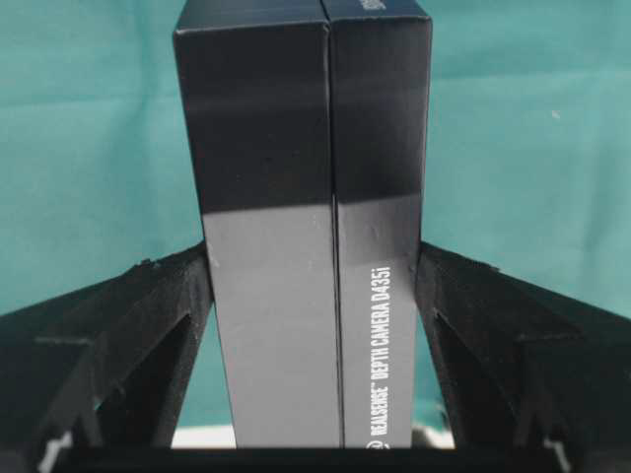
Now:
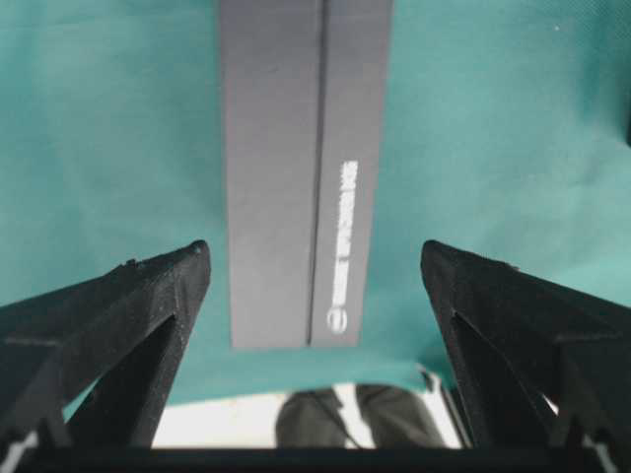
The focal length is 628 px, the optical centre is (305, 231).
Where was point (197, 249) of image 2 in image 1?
on the gripper
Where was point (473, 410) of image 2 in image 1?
on the gripper
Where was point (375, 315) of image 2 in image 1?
hidden
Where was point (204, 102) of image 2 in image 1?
hidden
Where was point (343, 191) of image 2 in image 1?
moved
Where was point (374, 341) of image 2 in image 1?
hidden
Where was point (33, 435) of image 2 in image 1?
on the gripper
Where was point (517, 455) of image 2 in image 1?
on the gripper
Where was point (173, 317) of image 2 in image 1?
on the gripper
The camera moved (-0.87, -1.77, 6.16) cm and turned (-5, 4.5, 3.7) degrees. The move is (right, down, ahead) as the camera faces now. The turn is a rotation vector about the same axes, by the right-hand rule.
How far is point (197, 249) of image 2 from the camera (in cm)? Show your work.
In image 1: it moves with the camera, so can't triangulate
Depth ≈ 15.5 cm
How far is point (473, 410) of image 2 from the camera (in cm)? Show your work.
In image 1: it moves with the camera, so can't triangulate
Depth ≈ 12.8 cm
